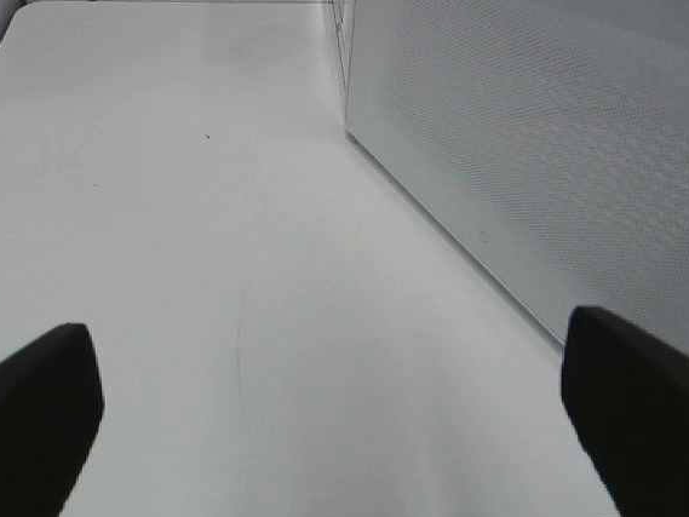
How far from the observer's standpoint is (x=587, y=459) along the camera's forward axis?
14.77 inches

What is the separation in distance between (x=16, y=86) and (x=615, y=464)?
0.61 metres

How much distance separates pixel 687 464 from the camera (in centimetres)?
8.8

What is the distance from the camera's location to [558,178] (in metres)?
0.34

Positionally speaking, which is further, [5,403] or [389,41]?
[389,41]

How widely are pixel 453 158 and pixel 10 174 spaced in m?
0.36

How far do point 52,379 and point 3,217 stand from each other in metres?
0.42

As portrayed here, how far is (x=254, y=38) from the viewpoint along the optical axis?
0.63 metres

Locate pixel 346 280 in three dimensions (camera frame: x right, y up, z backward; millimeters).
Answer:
(2, -16, -446)

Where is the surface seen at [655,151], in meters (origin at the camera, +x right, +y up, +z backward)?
(0.147, 0.051, -0.287)

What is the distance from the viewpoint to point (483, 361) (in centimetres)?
41.2

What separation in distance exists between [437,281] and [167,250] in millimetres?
206

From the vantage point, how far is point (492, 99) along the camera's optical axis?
36.3 centimetres

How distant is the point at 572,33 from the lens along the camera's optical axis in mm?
298

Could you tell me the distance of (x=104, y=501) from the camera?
13.41 inches

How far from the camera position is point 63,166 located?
500 millimetres

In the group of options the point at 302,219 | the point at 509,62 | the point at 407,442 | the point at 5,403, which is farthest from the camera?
the point at 302,219

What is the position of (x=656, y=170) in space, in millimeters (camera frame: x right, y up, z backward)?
(149, 42, -290)

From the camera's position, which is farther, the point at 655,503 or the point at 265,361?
the point at 265,361

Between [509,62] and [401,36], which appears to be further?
[401,36]

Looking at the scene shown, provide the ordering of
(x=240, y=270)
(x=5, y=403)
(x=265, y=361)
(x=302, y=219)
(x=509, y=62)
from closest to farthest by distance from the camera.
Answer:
(x=5, y=403), (x=509, y=62), (x=265, y=361), (x=240, y=270), (x=302, y=219)

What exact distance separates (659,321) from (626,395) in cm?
25.6

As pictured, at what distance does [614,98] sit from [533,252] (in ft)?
0.41
